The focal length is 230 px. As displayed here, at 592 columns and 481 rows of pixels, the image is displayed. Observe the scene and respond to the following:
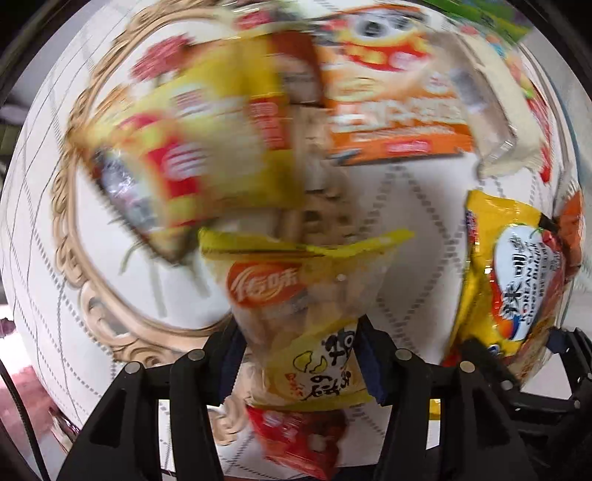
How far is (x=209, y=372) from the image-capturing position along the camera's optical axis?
0.230 ft

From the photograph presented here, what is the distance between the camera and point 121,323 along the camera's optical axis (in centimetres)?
12.3

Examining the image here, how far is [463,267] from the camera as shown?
0.12 m

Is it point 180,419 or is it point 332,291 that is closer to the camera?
point 180,419

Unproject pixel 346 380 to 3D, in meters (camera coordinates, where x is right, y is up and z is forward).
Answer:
(0.023, -0.060, 0.091)

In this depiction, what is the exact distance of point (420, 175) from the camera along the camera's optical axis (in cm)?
11.5

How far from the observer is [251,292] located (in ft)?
0.26

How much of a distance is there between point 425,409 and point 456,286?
0.340ft

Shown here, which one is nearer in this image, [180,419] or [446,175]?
[180,419]

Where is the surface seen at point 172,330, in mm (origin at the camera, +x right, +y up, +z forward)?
(-80, -52, 126)

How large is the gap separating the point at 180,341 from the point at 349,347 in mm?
106

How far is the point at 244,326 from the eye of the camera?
8.5cm

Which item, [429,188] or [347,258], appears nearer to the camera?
[347,258]

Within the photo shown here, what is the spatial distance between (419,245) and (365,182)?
0.05 meters

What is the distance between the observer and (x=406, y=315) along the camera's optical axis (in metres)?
0.12

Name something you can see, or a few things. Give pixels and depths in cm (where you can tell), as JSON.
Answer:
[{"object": "tabletop", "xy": [66, 281]}, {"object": "small red packet", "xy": [300, 436]}, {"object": "noodle pack", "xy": [518, 281]}, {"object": "yellow snack bag", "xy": [307, 307], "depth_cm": 8.4}]

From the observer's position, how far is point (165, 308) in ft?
0.41

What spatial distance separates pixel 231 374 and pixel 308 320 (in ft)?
0.13
